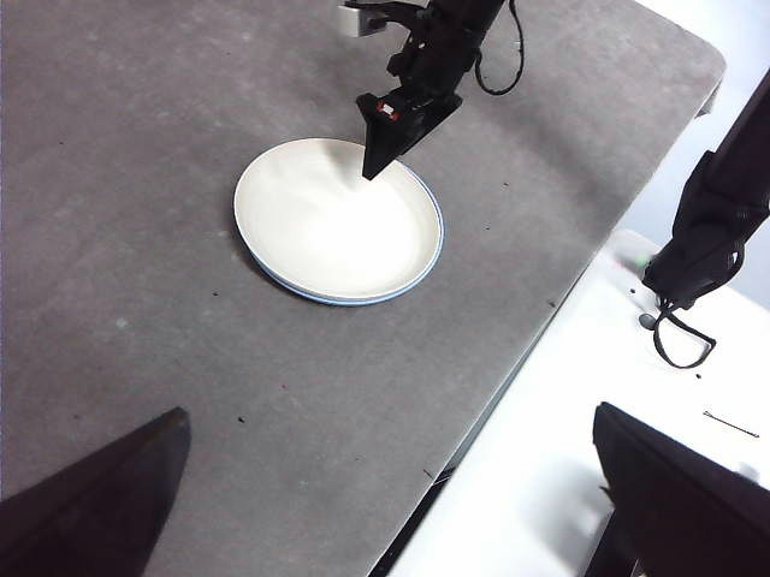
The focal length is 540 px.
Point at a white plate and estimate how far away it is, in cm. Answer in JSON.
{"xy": [337, 222], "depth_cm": 55.8}
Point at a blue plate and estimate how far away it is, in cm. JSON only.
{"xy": [430, 255], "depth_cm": 53.8}
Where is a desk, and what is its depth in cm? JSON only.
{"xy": [146, 180], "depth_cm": 55.4}
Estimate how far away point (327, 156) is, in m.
0.590
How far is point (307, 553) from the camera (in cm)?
40.3
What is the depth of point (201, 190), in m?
0.560
